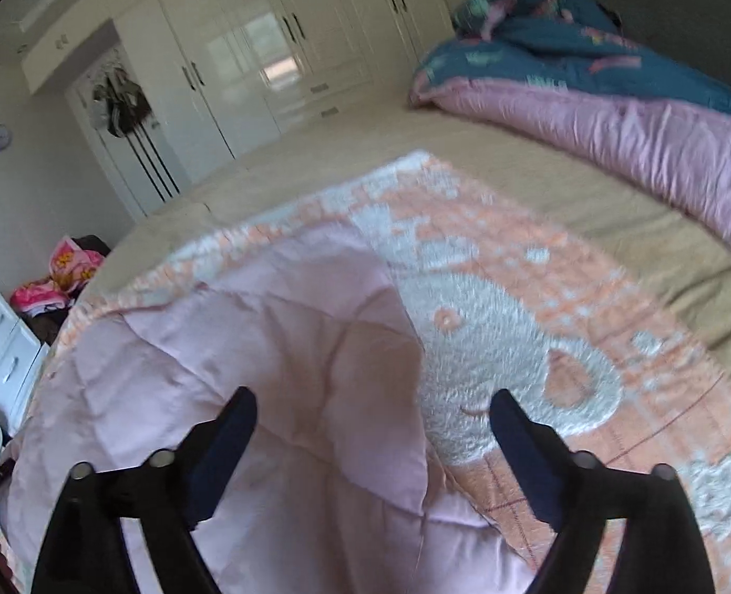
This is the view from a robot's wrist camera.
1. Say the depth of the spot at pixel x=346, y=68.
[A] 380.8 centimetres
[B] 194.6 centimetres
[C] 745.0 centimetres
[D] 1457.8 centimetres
[B] 194.6 centimetres
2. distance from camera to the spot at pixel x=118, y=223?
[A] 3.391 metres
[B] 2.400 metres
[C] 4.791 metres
[B] 2.400 metres
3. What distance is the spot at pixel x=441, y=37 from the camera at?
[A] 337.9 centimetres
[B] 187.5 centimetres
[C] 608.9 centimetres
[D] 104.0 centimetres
[B] 187.5 centimetres
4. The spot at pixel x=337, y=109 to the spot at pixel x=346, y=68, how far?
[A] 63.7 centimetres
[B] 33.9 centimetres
[B] 33.9 centimetres
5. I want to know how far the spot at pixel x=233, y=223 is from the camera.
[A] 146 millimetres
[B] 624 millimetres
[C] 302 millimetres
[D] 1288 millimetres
[B] 624 millimetres
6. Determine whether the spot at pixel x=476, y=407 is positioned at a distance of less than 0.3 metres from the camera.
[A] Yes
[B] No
[A] Yes
